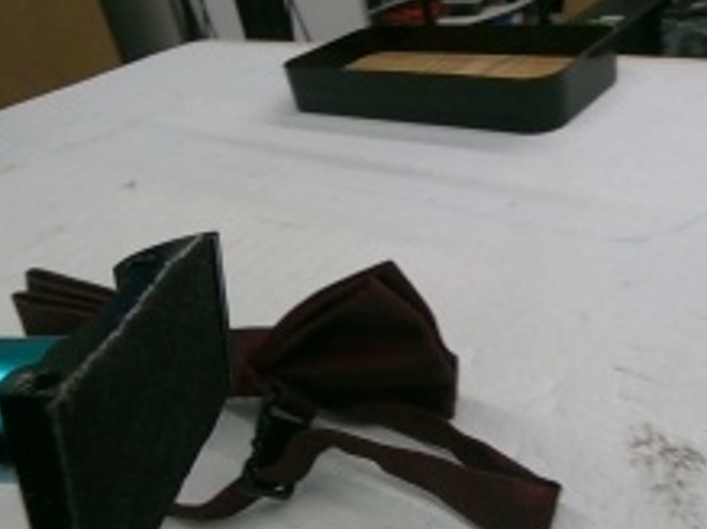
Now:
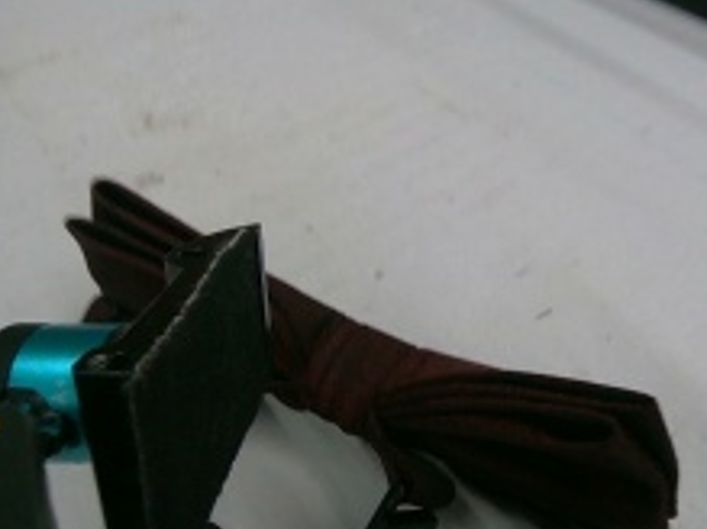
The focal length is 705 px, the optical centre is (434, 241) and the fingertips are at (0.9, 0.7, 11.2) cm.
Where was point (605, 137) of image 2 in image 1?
[403, 211]
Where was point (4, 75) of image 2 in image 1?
out of view
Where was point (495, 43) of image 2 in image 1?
[315, 179]
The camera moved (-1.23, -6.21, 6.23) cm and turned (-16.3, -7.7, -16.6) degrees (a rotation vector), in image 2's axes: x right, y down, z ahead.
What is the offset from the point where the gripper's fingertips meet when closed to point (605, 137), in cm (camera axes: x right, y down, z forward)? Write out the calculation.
Match in image 1: (403, 211)
Lens distortion: small
Without the rotation = (403, 211) rotated by (16.3, 7.7, 16.6) degrees = (539, 10)
Parallax in y = 10 - 137 = -127 px
Pixels from centre = 10 - 241 = -231 px
Depth = (focal length * move down - pixels from centre * move ahead) / parallax = (705 * (-6.21) - (-231) * 6.23) / (-127) = (-4378.05 - (-1439.13)) / (-127) = -2938.92 / (-127) = 23.1 cm
Right of the camera = (x - centre x) * depth / focal length = (605 - 434) * 23.1 / 705 = 5.6 cm
Down from the camera = (y - centre y) * depth / focal length = (137 - 241) * 23.1 / 705 = -3.4 cm
From the fingertips = (right, down, depth) - fingertips = (5.6, -3.4, 23.1) - (0.9, 0.7, 11.2) = (4.7, -4.1, 11.9) cm
Is that point where the fingertips would close? no
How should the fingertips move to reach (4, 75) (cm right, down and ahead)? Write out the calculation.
Match in image 1: out of view, so can't triangulate
Depth by eye ≈ 26.3 cm
Right of the camera ≈ -16.2 cm
Down from the camera ≈ -6.2 cm
From the fingertips = (right, down, depth) - fingertips = (-16.2, -6.2, 26.3) - (0.9, 0.7, 11.2) = (-17.1, -6.9, 15.1) cm
Is that point where the fingertips would close? no
